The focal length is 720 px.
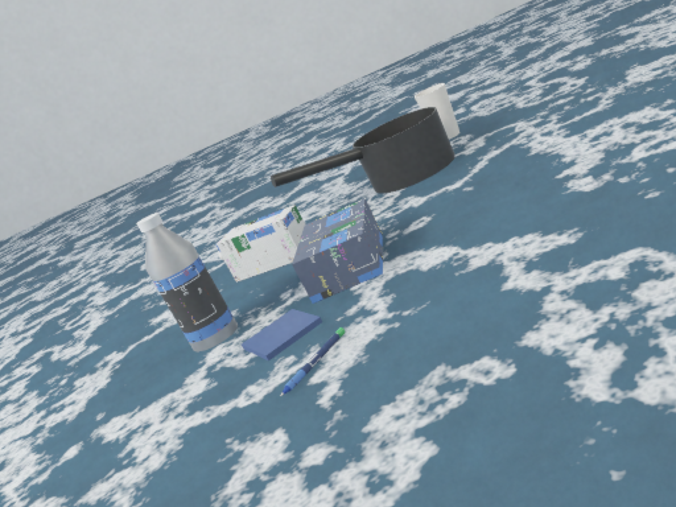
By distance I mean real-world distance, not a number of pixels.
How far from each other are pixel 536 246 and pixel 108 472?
518mm

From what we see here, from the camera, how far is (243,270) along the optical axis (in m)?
1.21

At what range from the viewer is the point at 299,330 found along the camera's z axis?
34.56 inches

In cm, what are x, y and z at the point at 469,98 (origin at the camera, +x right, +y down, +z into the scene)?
(32.7, -38.7, 176.8)

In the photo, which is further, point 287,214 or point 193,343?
point 287,214

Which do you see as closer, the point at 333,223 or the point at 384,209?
the point at 333,223

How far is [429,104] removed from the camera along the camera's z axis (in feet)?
4.71

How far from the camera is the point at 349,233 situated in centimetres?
95.0

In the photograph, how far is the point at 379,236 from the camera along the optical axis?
1051 mm

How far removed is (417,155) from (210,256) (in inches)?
19.15

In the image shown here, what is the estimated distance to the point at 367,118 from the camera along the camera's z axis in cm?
221.8

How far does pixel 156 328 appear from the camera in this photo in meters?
1.19

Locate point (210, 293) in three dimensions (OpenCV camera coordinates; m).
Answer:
(-0.169, 0.053, 0.982)

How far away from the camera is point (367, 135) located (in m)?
1.38

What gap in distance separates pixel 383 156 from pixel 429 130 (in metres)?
0.09

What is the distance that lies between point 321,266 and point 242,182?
126.7 cm

